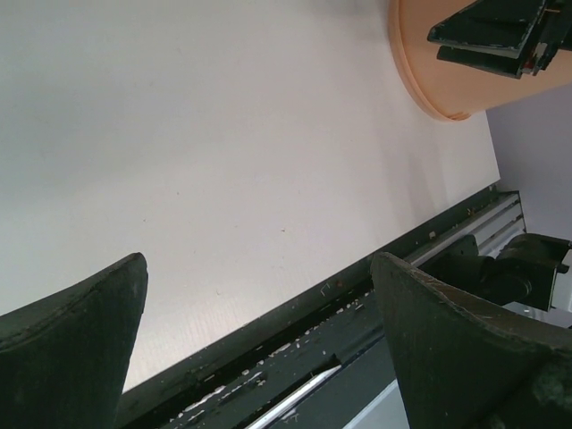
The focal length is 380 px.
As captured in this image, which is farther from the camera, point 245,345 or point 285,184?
point 285,184

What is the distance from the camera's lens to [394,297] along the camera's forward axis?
0.421 ft

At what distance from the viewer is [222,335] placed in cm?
34.6

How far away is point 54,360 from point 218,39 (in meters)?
0.35

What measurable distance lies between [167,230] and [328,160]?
0.21 m

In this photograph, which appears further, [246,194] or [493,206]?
[493,206]

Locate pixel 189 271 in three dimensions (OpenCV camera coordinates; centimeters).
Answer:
(-8.5, 4.9, 32.9)

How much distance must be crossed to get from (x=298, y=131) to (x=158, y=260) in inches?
8.10

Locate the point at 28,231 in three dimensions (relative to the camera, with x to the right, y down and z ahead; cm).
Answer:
(-18.0, 1.1, 25.6)

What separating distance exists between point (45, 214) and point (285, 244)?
0.22m

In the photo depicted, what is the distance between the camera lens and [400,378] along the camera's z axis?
0.12 metres

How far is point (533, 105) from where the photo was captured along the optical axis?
705mm

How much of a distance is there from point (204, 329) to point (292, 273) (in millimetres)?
112

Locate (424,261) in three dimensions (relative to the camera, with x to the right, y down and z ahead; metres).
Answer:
(0.192, 0.065, 0.544)

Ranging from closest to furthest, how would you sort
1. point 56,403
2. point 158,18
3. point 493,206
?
point 56,403 → point 158,18 → point 493,206

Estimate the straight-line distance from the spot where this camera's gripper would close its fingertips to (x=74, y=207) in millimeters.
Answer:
196

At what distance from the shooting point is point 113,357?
0.368 feet

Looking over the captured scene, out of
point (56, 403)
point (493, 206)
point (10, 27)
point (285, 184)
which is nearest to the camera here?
point (56, 403)

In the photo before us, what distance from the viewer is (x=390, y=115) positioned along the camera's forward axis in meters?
0.53

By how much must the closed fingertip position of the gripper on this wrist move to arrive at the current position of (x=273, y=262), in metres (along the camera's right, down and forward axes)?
(-0.002, 0.030, 0.239)

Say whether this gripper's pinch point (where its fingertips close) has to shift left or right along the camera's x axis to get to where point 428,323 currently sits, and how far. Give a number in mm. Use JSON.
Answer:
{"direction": "right", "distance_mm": 48}

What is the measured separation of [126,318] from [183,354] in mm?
217

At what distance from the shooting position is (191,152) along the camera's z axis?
33.9 centimetres

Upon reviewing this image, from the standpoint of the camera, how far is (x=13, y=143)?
0.25 m

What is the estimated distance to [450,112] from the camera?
1.937 ft

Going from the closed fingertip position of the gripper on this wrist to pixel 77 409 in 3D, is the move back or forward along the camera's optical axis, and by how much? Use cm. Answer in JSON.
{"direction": "back", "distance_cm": 5.9}
